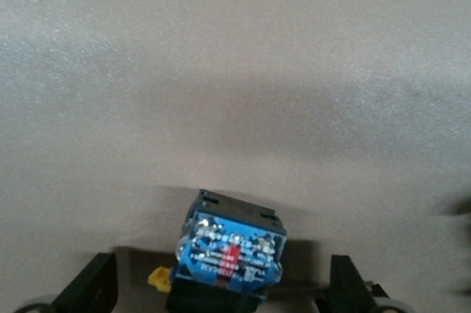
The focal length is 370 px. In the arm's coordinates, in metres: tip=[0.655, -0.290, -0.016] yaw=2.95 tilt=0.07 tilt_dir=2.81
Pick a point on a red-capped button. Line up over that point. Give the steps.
Red-capped button: pixel (226, 257)
Where the gripper would land: (224, 277)
Error right in the picture ≈ 0.001 m
Error up in the picture ≈ 0.027 m
Picture right, in the arm's axes = (cos(yaw), sin(yaw)) = (cos(2.95), sin(2.95)) = (-0.982, 0.190)
Picture up, in the arm's axes = (-sin(yaw), cos(yaw)) = (-0.190, -0.982)
Move = error right * picture right + error up * picture up = 0.001 * (-0.982, 0.190) + 0.027 * (-0.190, -0.982) = (-0.006, -0.026) m
Target = tip + move = (0.655, -0.290) + (-0.006, -0.026) = (0.649, -0.316) m
Length of the move = sqrt((-0.006)^2 + (-0.026)^2) = 0.027 m
Lined up to begin with (within 0.02 m)? 0.027 >= 0.02, so no
